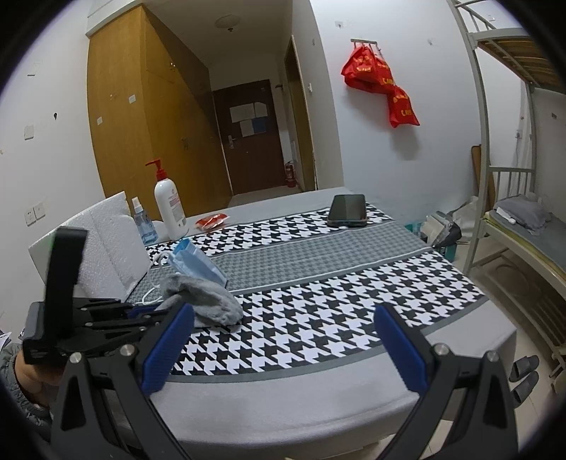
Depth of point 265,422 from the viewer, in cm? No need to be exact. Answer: 12 centimeters
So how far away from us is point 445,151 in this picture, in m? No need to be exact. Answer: 1.28 meters
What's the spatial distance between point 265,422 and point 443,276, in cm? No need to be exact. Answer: 26 centimeters
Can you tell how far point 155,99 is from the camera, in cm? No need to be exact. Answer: 123 centimeters
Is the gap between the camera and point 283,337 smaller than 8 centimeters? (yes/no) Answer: no
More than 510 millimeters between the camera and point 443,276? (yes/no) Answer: no
